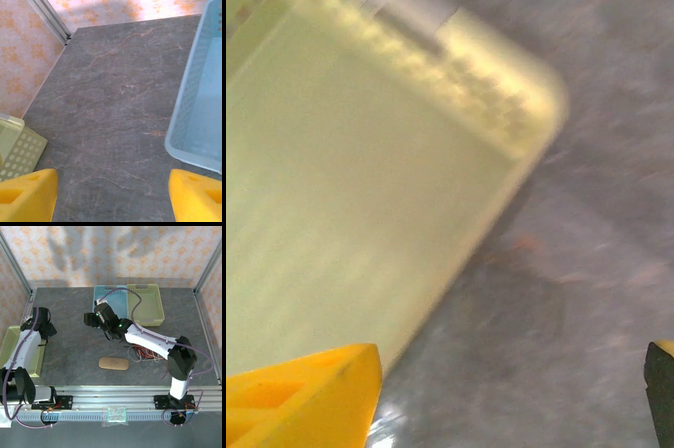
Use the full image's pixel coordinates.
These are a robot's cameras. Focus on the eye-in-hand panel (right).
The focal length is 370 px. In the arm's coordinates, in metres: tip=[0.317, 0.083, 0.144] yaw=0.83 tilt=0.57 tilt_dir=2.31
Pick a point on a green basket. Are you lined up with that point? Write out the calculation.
Green basket: at (348, 186)
Going straight down, the gripper lands at: (498, 306)
Error right in the image ≈ -0.094 m
Error up in the image ≈ 0.075 m
Image right, in the arm's axes = (cos(yaw), sin(yaw)) = (cos(0.83), sin(0.83)) = (0.675, 0.738)
Image up, in the arm's axes = (-sin(yaw), cos(yaw)) = (-0.738, 0.675)
Move = error right * image right + error up * image up = -0.094 * (0.675, 0.738) + 0.075 * (-0.738, 0.675) = (-0.119, -0.019) m
New position = tip + move = (0.317, 0.083) + (-0.119, -0.019) = (0.198, 0.064) m
Distance to move = sqrt((-0.119)^2 + (-0.019)^2) = 0.121 m
Lined up (within 0.02 m)? 0.121 >= 0.02, so no
